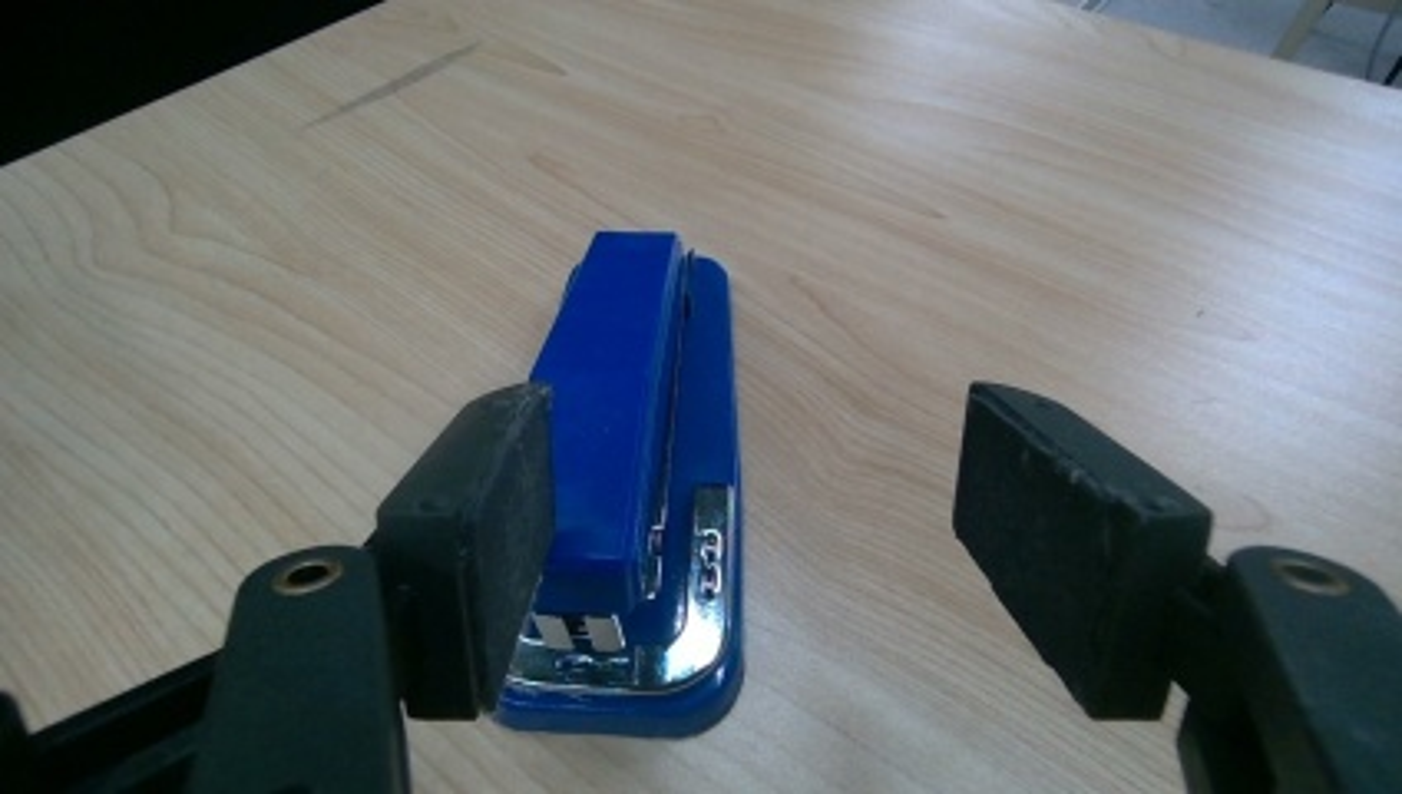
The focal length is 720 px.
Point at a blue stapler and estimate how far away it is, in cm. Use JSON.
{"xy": [626, 663], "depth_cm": 14.1}
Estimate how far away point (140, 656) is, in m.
0.157
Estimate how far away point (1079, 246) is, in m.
0.234
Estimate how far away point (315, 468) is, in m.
0.187
